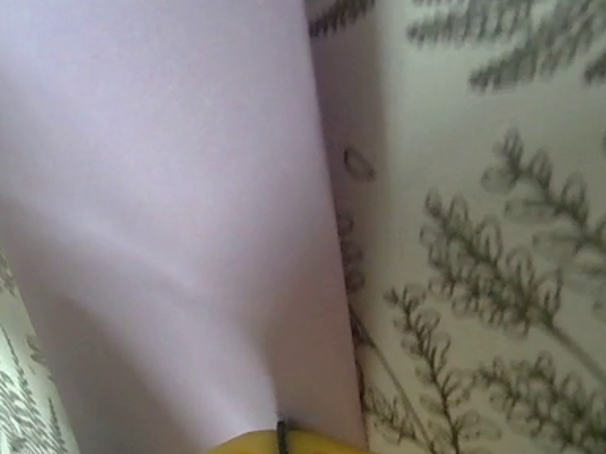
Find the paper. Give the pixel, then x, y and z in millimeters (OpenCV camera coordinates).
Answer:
(115, 161), at (-27, -9, 88)

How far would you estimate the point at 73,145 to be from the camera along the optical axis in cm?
9.4

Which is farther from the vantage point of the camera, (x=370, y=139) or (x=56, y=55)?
(x=56, y=55)

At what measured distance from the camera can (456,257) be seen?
0.061m

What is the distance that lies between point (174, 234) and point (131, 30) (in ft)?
0.092

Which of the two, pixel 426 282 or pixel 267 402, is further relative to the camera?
pixel 267 402

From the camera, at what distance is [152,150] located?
3.22 inches

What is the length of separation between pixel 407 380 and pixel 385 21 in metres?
0.040

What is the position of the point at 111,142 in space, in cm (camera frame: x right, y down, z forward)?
(-2.8, -1.2, 8.7)

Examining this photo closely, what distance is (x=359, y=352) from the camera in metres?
0.076

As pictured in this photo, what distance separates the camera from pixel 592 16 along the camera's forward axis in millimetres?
45

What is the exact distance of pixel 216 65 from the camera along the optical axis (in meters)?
0.068

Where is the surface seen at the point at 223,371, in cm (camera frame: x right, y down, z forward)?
(-1.2, 2.2, 9.3)

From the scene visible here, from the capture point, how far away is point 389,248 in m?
0.067

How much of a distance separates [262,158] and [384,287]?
0.020m

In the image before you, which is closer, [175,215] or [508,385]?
[508,385]

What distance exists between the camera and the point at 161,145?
8.0 cm

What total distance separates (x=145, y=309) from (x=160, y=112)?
3.8 centimetres
